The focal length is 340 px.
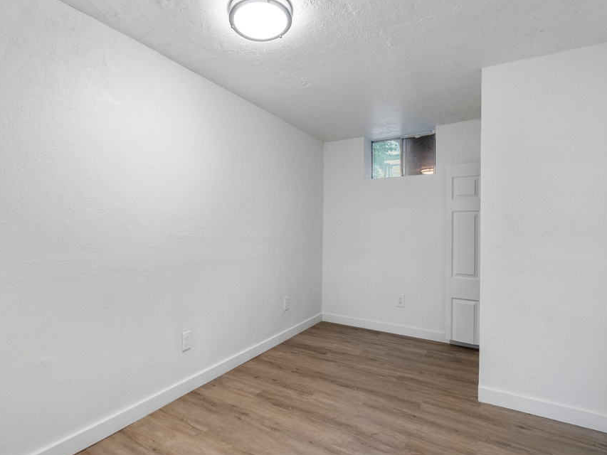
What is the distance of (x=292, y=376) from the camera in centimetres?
267

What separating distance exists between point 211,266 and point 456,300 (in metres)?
2.46

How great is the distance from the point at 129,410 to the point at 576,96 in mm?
3268

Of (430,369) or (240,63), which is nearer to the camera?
(240,63)

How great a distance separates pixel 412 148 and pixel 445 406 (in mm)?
2686

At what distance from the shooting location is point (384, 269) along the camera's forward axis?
3.94 m

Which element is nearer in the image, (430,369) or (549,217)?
(549,217)

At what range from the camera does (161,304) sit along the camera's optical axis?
214 cm

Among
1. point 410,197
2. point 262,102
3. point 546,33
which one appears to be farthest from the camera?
point 410,197

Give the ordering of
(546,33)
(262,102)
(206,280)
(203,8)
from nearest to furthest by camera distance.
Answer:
(203,8) < (546,33) < (206,280) < (262,102)

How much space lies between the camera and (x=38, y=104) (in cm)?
152

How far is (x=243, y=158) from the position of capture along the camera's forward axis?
2.89 metres

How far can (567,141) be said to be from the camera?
2176mm

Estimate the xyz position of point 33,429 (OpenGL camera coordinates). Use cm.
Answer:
(-128, -96, -150)

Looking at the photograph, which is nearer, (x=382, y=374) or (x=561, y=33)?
(x=561, y=33)

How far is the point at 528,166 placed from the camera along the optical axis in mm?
2265

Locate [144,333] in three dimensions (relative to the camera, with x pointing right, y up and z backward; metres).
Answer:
(-1.00, -0.66, -2.03)

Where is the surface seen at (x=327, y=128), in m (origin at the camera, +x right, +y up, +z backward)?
(0.25, 1.07, -3.68)

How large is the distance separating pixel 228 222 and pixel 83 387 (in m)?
1.46

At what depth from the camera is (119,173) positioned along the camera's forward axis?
189 cm

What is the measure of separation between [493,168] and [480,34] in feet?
2.74

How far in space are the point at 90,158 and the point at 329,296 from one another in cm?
313

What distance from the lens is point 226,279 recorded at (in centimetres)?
271
